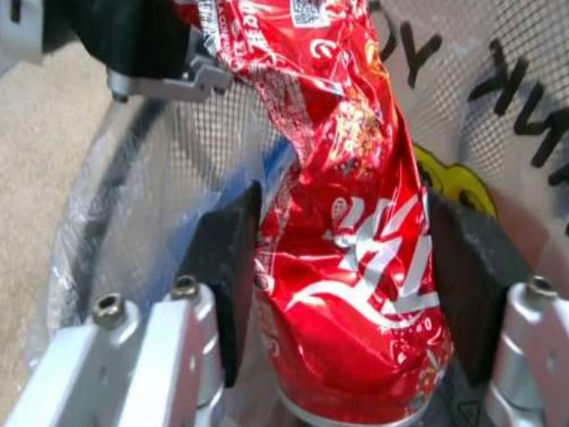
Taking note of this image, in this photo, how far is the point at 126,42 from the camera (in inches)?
5.82

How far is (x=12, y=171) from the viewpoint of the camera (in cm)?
76.3

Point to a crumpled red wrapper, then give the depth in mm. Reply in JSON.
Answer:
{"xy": [338, 191], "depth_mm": 107}

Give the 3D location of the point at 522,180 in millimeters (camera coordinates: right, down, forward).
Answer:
(115, -12, 168)

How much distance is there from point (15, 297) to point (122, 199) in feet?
1.986

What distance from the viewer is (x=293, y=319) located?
10.7 cm

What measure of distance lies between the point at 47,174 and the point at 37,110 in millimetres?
160

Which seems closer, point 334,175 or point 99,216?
point 334,175

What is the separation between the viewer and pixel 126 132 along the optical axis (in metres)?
0.171

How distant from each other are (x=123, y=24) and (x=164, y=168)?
57mm

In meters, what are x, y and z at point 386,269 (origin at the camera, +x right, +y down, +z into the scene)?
(0.032, 0.013, 0.111)

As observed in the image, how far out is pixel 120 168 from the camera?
0.170 metres

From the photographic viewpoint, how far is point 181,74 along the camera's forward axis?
6.60 inches

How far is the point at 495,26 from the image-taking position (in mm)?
157

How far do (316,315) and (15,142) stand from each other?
0.905m

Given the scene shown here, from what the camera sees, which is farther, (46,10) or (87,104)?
(87,104)

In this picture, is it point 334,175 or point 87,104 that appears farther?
point 87,104

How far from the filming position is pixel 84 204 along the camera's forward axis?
6.30 inches
